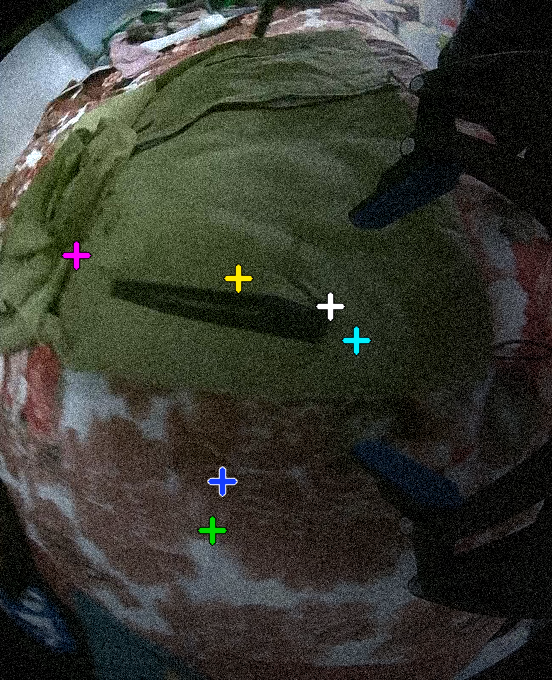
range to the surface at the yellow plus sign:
17.7 cm
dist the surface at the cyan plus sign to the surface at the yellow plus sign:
8.9 cm
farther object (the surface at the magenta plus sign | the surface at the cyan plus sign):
the surface at the magenta plus sign
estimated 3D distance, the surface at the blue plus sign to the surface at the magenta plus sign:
30.6 cm
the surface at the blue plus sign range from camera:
16.9 cm
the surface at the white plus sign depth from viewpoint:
15.7 cm
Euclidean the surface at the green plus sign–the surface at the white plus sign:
19.7 cm
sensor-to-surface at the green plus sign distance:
16.4 cm
